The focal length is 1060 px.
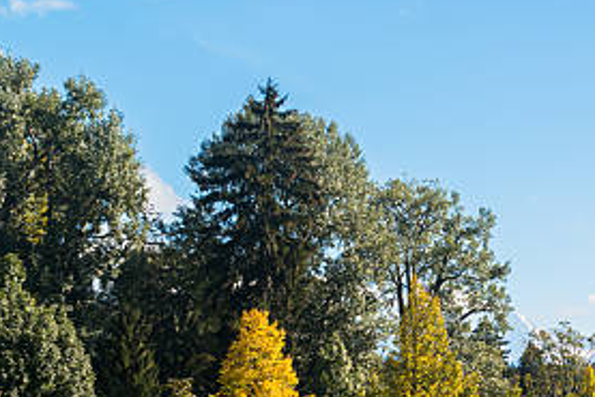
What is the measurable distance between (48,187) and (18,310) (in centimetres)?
1349

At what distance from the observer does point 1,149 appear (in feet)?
192

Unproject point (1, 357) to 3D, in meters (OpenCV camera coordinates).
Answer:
(-12.82, 6.99, 47.90)

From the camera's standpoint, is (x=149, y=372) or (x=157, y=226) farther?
(x=157, y=226)

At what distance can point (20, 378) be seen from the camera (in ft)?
157

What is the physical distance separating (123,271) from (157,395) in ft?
29.1

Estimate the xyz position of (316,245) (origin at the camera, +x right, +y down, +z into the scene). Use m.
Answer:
(1.16, 2.82, 63.23)

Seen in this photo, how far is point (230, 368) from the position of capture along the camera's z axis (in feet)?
176

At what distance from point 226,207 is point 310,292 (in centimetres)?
712

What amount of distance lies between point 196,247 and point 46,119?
11155mm

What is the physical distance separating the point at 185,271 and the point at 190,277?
481mm

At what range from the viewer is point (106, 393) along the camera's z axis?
183ft

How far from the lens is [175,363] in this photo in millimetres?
61033

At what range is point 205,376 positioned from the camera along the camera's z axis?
60788mm

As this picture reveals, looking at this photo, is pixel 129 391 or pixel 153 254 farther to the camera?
pixel 153 254

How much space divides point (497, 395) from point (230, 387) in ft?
79.0

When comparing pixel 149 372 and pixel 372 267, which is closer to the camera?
pixel 149 372

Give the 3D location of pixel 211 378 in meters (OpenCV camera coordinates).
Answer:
(-4.82, 10.20, 60.32)

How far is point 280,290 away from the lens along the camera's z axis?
198 ft

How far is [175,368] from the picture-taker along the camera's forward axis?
201 feet

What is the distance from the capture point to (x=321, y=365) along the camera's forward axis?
202 ft
